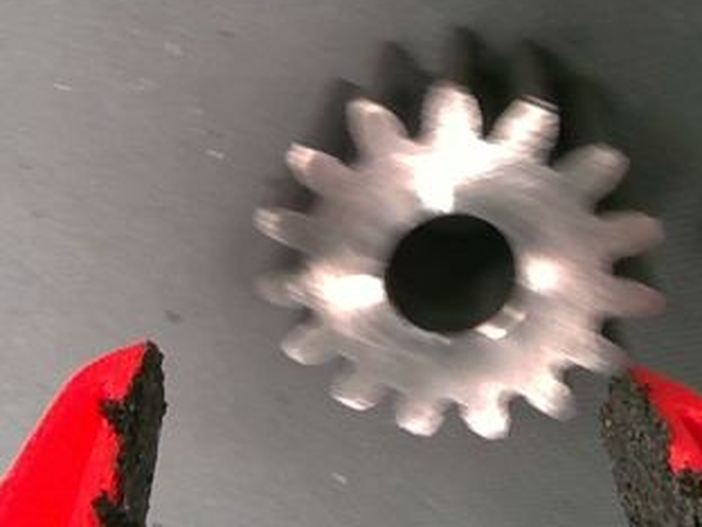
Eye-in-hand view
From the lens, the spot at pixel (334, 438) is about 14 centimeters away.
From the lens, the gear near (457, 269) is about 11 centimeters away.
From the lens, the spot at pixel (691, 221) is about 11 centimeters away.
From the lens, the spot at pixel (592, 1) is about 10 centimeters away.
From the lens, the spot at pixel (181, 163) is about 12 centimeters away.
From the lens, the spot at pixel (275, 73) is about 11 centimeters away.
